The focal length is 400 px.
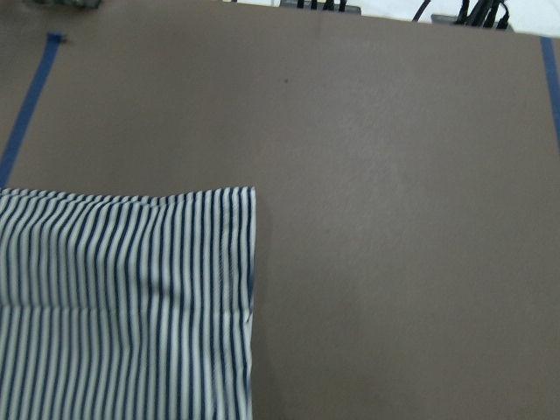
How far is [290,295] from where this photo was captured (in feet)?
0.839

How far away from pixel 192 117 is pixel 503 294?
24.7 cm

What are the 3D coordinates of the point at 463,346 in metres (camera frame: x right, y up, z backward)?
(0.112, -0.085, -0.249)

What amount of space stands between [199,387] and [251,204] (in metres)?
0.116

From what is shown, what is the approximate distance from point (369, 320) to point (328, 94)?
0.566 ft

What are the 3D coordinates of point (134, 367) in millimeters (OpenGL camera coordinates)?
(-85, -92, -235)

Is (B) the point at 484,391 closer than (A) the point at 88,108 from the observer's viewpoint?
Yes

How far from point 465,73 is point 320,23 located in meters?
0.127

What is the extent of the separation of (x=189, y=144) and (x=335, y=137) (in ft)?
0.352

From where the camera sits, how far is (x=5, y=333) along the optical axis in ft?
0.784

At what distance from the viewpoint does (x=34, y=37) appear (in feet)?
1.055

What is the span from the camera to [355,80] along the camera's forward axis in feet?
1.056

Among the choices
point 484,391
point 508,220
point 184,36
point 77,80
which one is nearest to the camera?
point 484,391

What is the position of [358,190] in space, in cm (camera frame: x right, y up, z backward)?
(5.5, 1.3, -28.6)

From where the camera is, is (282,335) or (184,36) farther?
(184,36)

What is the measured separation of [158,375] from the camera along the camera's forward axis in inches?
9.15

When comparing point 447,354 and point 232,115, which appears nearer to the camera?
point 447,354

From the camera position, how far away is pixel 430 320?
254 millimetres

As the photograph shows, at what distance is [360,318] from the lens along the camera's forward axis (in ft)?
0.828

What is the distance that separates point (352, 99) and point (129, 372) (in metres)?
0.243

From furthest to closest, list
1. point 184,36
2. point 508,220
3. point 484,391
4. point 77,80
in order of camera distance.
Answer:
1. point 184,36
2. point 77,80
3. point 508,220
4. point 484,391

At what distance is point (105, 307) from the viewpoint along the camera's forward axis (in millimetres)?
243

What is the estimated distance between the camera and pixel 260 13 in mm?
343
